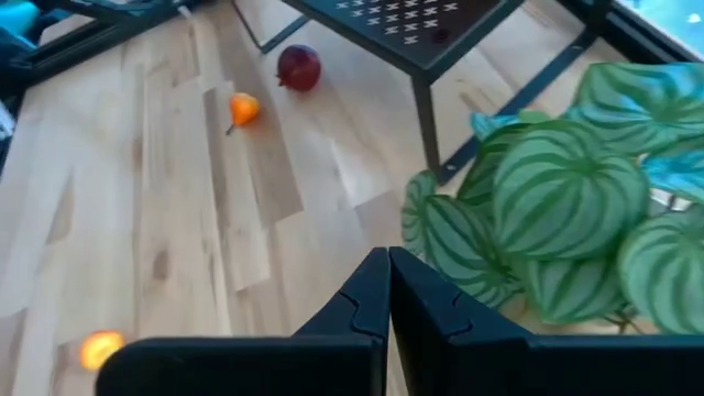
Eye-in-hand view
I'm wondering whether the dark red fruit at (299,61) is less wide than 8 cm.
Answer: yes
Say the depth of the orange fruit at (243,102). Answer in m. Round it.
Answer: The orange fruit at (243,102) sits about 0.39 m away.
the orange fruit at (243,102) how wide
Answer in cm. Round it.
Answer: Best guess: 3 cm.
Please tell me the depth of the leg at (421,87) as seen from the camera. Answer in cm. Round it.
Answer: Depth: 20 cm.
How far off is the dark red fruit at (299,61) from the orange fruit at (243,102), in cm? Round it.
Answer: Estimated: 8 cm.
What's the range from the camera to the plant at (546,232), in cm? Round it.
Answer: About 15 cm.
